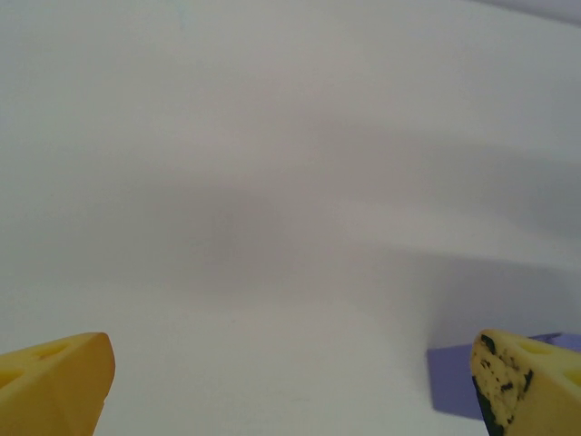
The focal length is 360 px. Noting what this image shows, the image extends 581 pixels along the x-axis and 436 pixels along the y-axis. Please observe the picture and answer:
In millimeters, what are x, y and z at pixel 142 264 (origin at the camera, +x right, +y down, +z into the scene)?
(-100, 32, 244)

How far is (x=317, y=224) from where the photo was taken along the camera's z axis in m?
0.281

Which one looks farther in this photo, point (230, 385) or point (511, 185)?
point (511, 185)

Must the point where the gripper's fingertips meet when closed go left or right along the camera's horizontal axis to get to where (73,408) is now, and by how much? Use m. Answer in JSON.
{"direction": "left", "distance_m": 0.050}

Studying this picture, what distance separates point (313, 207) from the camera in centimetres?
28.6

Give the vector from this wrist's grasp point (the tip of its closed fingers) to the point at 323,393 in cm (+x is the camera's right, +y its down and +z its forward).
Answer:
(2.2, 8.1, 13.9)

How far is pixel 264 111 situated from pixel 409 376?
24.1cm

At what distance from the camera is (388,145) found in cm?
32.8

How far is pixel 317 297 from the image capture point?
10.14 inches

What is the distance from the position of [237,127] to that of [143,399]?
0.696ft

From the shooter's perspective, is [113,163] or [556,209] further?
[556,209]

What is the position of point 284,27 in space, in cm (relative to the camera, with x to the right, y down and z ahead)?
(-0.3, -19.6, 36.5)

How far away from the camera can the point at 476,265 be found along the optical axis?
0.293m

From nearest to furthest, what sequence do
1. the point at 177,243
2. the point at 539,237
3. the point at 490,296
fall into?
the point at 177,243 → the point at 490,296 → the point at 539,237

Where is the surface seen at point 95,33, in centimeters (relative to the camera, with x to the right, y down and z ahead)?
(-17.3, -16.7, 31.8)

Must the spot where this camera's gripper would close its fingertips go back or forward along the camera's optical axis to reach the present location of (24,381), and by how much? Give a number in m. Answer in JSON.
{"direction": "back", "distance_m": 0.026}

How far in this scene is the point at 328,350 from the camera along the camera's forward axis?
0.244 meters

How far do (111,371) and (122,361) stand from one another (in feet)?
0.468

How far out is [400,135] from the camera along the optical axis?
335 millimetres

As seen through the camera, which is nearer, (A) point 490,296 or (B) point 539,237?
(A) point 490,296

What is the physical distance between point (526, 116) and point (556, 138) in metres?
0.038

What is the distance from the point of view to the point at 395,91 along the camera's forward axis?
0.358 m

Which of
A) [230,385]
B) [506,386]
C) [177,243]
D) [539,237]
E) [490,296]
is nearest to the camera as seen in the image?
[506,386]

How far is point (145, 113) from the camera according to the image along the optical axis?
293 millimetres

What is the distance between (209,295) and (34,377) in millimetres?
177

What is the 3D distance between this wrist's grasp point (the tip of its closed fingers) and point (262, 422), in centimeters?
15.7

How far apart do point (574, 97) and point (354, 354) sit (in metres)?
0.404
